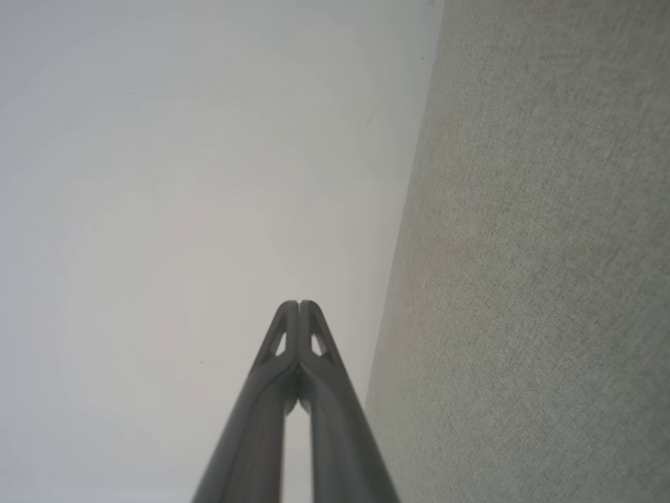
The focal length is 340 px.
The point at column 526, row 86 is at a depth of 189 millimetres.
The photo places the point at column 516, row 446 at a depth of 194 millimetres.
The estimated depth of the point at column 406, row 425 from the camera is 358 millimetres.
